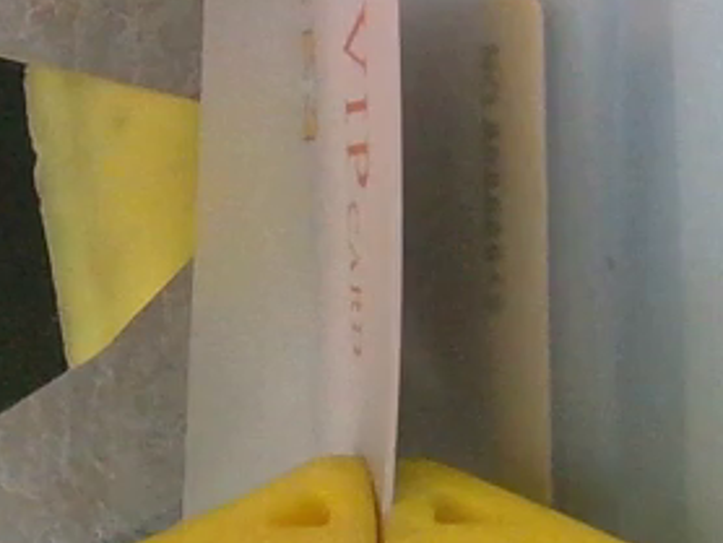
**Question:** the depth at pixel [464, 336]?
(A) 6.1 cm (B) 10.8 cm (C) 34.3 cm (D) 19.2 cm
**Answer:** B

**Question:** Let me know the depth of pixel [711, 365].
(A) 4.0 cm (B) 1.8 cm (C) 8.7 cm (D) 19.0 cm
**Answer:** C

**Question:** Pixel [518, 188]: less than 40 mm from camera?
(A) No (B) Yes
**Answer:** A

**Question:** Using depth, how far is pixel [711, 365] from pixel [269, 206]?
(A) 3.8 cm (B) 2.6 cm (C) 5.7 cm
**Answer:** C

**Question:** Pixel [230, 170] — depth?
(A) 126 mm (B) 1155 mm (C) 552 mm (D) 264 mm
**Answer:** A

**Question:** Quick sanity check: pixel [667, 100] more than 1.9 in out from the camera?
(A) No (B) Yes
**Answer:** B

